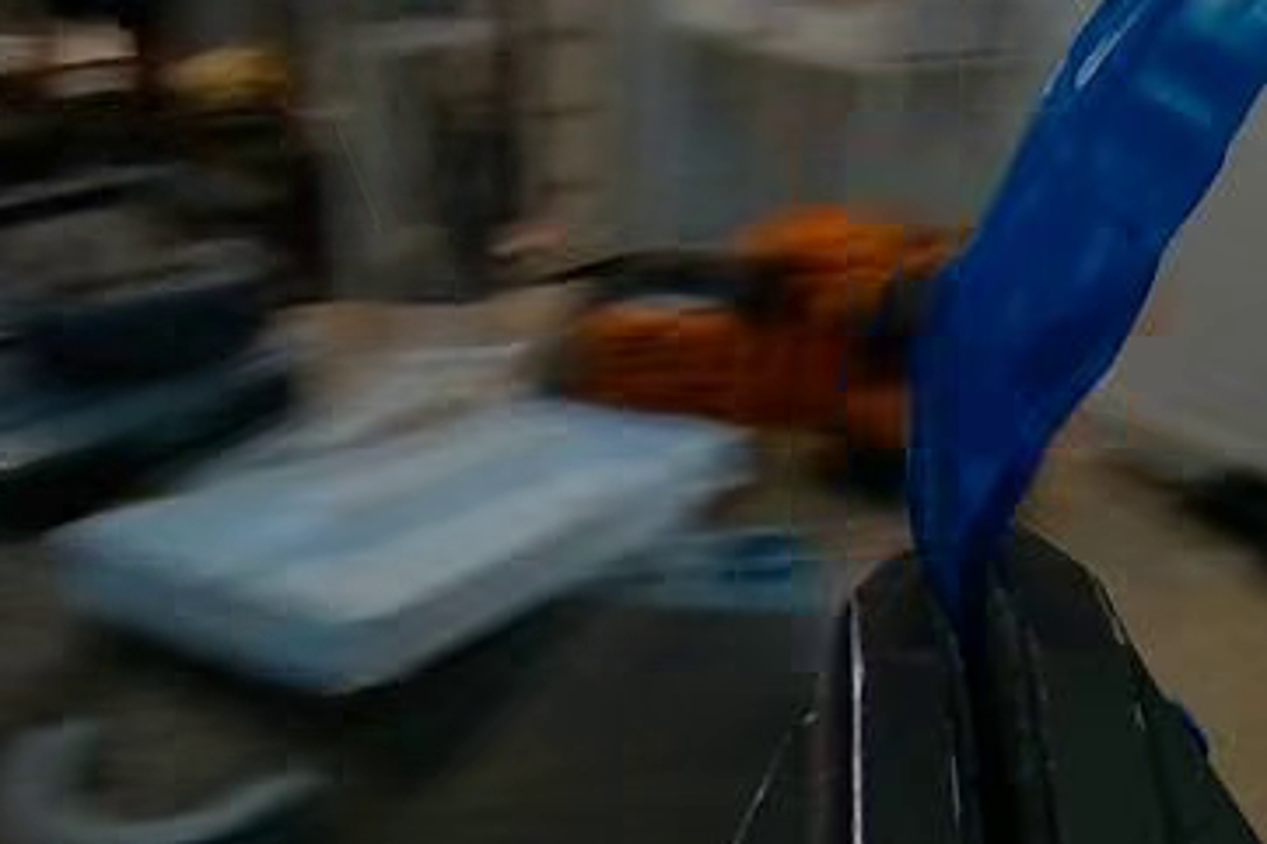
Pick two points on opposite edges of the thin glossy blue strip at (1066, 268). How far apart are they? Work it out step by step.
True size ≈ 1.2 cm
Edges: (980, 220), (1142, 311)
Size in the image = √((1142 - 980)² + (311 - 220)²) = 186 px
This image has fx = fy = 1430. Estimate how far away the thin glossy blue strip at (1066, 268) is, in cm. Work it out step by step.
Depth = focal length · true size / size in the image = 1430 · 1.2 / 186 = 9.2 cm
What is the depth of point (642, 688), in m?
0.37
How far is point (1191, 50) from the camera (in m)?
0.09
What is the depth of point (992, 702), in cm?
8.6
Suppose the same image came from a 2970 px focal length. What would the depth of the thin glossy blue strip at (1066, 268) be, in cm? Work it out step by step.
Depth = focal length · true size / size in the image = 2970 · 1.2 / 186 = 19.2 cm
